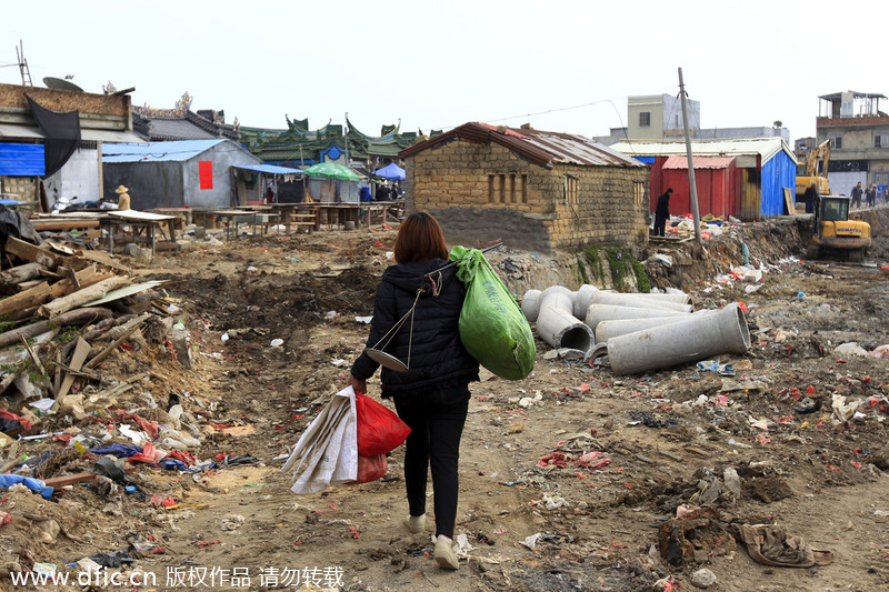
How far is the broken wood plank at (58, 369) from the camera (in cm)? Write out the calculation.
Edges: (58, 348), (57, 395)
Actual span ~ 39.4 cm
Span in pixels = sqrt((58 - 57)**2 + (395 - 348)**2) = 47 px
Focal length ~ 810 px
Distance from the camera = focal length * actual span / span in pixels = 810 * 39.4 / 47 = 679.0 cm
